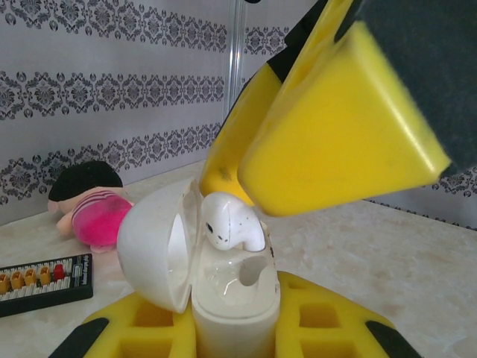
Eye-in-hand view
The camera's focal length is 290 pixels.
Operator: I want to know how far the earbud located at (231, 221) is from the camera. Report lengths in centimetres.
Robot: 8.0
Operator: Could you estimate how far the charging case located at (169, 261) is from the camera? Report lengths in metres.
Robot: 0.060
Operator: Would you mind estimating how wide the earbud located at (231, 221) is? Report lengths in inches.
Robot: 0.6
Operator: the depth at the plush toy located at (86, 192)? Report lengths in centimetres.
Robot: 45.8
